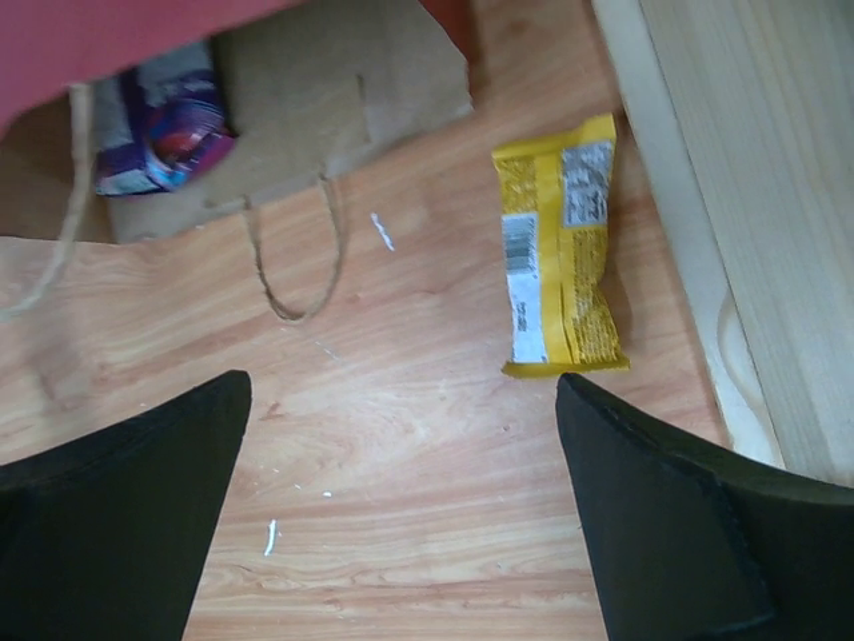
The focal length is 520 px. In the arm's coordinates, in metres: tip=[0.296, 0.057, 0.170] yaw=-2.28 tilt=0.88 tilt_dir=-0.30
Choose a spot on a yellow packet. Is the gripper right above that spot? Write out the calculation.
Yellow packet: at (555, 176)
Spot straight below the gripper: (523, 336)
Gap right in the picture ≈ 0.015 m
Gap up in the picture ≈ 0.080 m
Picture right, in the arm's axes = (cos(yaw), sin(yaw)) = (cos(-2.28), sin(-2.28)) = (-0.651, -0.759)
Picture up, in the arm's axes = (-sin(yaw), cos(yaw)) = (0.759, -0.651)
Move = gap right × picture right + gap up × picture up = 0.015 × (-0.651, -0.759) + 0.080 × (0.759, -0.651) = (0.051, -0.063) m
New position = tip + move = (0.296, 0.057) + (0.051, -0.063) = (0.347, -0.006) m
Length of the move = √(0.051² + (-0.063)²) = 0.081 m
Lined up (within 0.02 m)? 0.081 ≥ 0.02, so no
